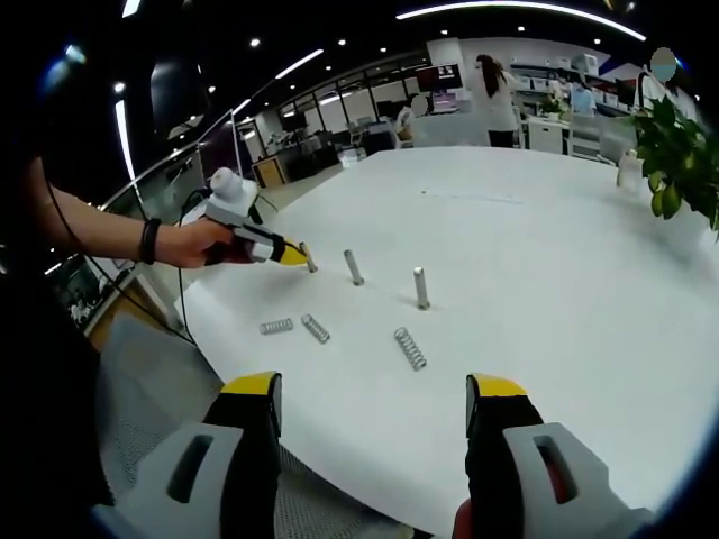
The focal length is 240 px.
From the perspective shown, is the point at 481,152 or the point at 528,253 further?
the point at 481,152

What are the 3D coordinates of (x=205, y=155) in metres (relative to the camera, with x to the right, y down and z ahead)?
(-0.589, -0.429, 0.626)

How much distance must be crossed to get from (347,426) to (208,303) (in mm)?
414

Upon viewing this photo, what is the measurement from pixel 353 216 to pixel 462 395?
465 mm

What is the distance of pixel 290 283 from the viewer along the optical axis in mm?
406

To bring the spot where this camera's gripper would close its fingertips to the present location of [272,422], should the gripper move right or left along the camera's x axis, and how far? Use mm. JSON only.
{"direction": "left", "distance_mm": 41}

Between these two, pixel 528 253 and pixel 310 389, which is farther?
pixel 528 253

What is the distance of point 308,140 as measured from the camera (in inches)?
182.05

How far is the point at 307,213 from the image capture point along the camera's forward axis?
66.0 centimetres

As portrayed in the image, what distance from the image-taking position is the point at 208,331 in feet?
1.170

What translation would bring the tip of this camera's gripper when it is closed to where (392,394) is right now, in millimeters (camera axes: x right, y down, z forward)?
(19, 56, 86)

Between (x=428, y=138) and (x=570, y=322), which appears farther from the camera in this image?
(x=428, y=138)

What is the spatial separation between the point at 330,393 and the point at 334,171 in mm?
4870

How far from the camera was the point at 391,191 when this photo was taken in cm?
63.1

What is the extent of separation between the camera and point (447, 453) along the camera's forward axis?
0.498 ft

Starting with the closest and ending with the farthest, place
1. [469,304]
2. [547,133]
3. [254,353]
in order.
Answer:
[469,304]
[254,353]
[547,133]

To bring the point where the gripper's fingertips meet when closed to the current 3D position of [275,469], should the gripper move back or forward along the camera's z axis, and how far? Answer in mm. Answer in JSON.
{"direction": "back", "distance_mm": 64}

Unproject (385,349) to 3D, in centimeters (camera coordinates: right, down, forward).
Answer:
(1.9, 8.4, 25.6)

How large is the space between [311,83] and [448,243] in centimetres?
636.4

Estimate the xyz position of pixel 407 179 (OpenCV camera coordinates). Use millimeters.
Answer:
(119, -297, 691)

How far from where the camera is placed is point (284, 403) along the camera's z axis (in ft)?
0.742

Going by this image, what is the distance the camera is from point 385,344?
26.2 centimetres

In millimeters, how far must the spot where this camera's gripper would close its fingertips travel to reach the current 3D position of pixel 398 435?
100

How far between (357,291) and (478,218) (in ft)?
0.894

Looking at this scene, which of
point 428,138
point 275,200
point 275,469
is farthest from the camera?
point 275,200

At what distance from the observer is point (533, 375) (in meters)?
0.178

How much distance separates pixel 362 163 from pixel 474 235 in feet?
2.743
